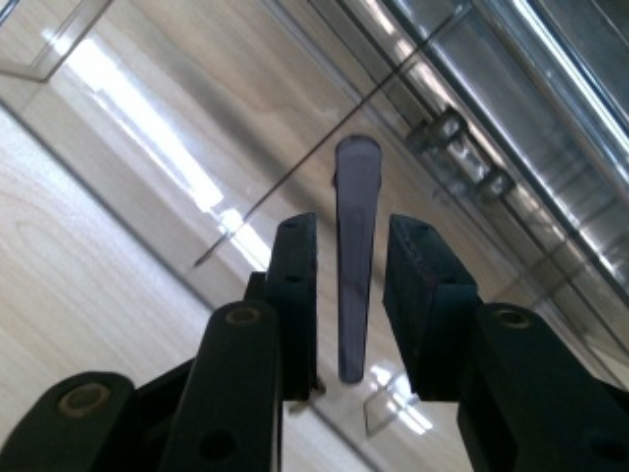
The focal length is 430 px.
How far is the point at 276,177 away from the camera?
7.74 inches

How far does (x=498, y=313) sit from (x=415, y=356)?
0.67 inches

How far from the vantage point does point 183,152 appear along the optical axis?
0.640ft

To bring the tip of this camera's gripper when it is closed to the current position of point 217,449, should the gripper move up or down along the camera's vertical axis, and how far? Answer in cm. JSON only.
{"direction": "down", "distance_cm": 1.8}

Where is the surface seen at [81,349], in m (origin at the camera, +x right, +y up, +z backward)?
(-0.114, -0.056, -0.210)

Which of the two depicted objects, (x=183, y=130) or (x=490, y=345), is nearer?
(x=490, y=345)

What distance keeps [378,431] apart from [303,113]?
160 mm

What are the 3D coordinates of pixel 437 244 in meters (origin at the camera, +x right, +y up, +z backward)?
(0.025, -0.002, -0.086)

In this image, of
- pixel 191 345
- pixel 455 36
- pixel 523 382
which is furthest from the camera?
pixel 191 345

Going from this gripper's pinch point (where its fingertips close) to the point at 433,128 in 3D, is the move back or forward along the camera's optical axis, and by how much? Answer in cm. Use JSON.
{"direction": "forward", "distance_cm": 8.1}

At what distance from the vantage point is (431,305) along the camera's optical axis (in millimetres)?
73

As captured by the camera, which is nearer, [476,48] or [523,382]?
[523,382]

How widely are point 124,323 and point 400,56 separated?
0.589 feet

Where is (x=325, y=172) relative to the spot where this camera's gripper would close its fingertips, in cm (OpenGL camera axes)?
(-0.5, 3.6, -8.4)

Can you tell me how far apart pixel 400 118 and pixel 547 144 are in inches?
2.75

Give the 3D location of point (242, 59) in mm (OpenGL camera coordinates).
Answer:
(-32, 78, -189)

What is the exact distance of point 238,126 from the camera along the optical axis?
7.61 inches

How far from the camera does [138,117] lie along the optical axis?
0.633 ft

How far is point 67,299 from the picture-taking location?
0.21 metres

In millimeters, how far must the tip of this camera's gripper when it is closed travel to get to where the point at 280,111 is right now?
104

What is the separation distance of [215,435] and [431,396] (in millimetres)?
46

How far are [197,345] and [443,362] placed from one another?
0.516 ft

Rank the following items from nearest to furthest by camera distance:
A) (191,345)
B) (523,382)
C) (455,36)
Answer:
(523,382) < (455,36) < (191,345)

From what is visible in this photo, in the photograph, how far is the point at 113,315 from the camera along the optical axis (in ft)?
0.68

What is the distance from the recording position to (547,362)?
60 millimetres

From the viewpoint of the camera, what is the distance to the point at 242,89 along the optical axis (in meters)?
0.19

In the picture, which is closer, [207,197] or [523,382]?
[523,382]
